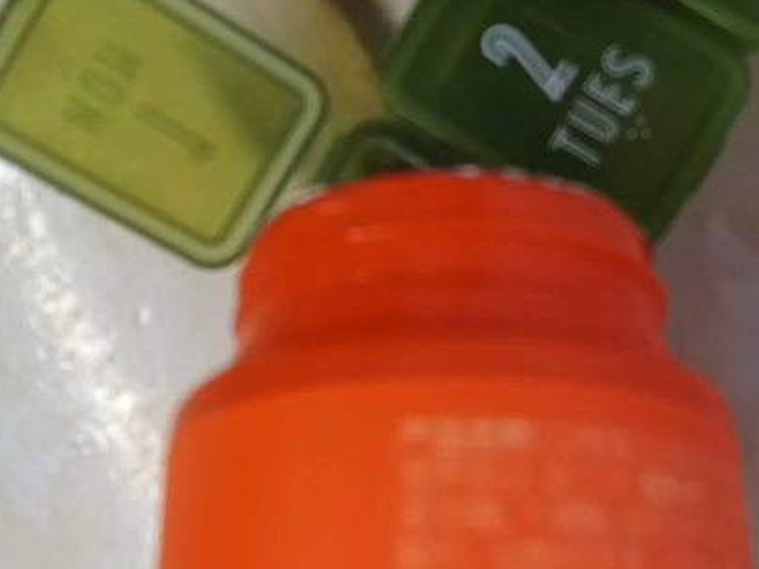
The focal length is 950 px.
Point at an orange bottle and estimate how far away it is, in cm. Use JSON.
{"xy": [455, 519], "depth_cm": 5.8}
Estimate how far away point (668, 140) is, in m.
0.11
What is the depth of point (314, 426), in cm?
6.2
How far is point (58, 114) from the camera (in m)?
0.11
